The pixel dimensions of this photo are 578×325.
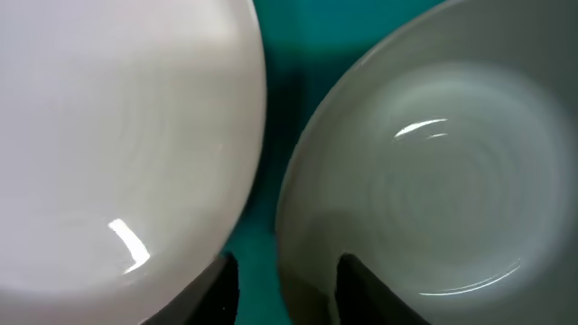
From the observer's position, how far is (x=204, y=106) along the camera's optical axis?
0.116 metres

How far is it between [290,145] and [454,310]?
8.9 cm

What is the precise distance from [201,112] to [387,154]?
0.073m

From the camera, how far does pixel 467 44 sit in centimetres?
9.9

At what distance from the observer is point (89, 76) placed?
11.7cm

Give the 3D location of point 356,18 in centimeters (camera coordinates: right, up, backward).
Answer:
(2.7, 5.6, -11.5)

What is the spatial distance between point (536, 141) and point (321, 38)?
0.289 ft

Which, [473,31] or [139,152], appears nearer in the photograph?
[473,31]

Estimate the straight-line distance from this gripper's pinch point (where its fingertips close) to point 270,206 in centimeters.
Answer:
3.2

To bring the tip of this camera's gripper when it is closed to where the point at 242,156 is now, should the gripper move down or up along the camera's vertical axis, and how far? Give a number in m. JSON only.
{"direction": "up", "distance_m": 0.037}

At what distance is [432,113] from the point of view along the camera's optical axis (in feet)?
0.343

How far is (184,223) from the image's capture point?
0.120m

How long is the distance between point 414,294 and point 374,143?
0.060m

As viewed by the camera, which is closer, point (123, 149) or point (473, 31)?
point (473, 31)

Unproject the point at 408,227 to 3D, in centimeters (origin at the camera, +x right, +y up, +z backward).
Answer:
(4.6, -2.5, -11.0)

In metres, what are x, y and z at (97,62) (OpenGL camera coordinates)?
(-0.076, 0.040, -0.116)

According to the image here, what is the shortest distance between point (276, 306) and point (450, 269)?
71 mm

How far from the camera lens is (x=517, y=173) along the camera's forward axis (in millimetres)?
107

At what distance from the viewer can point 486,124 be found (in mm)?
105

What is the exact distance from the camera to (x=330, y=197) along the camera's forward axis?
0.356 feet

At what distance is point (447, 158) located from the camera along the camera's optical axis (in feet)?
0.353

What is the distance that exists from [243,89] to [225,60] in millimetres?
14

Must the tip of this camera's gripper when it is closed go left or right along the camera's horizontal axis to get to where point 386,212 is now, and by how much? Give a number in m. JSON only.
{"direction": "right", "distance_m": 0.037}

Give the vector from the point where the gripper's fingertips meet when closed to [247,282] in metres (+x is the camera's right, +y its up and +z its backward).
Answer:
(-0.017, -0.017, -0.030)
